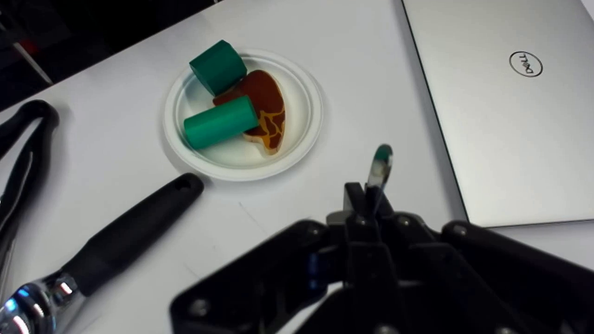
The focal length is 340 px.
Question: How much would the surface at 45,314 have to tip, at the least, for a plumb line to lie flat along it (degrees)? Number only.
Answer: 65

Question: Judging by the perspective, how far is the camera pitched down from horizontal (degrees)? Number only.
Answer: 65

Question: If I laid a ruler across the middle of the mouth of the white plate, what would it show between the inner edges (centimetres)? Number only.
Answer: 13.6

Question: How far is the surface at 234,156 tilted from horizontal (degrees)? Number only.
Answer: 4

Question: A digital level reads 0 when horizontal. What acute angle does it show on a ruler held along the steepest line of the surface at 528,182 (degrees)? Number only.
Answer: 0

